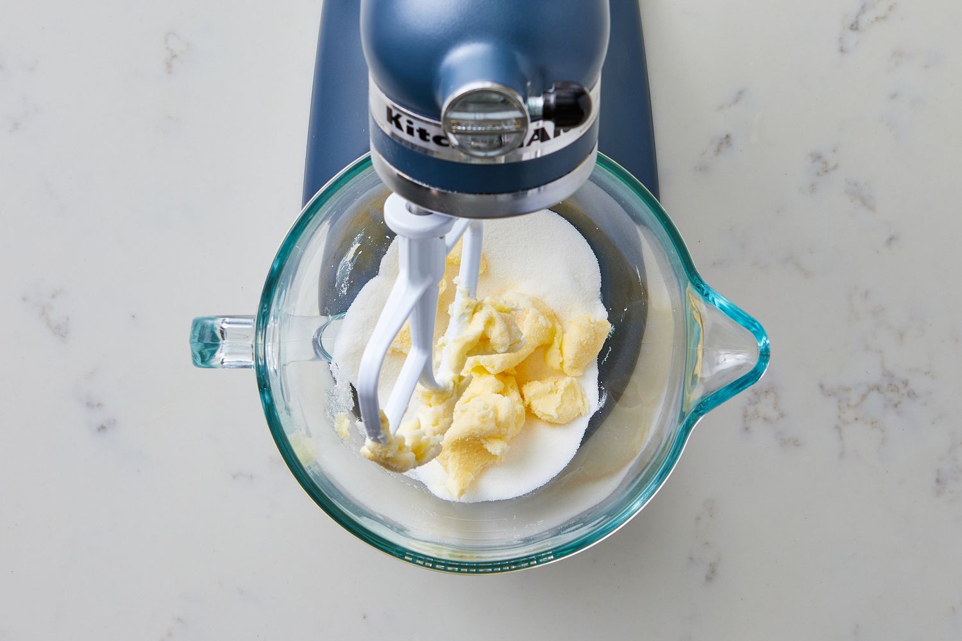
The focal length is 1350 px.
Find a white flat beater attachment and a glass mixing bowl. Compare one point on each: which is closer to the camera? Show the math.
White flat beater attachment: pixel (415, 306), depth ~ 60.6 cm
Glass mixing bowl: pixel (619, 443), depth ~ 75.0 cm
Comparison: 60.6 < 75.0
Closer: white flat beater attachment
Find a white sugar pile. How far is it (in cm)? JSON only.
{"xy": [509, 270], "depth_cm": 75.4}
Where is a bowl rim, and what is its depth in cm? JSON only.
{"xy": [515, 560], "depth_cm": 73.1}
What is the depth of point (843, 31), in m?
0.864
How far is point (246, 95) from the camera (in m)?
0.879
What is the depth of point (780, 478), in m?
0.869
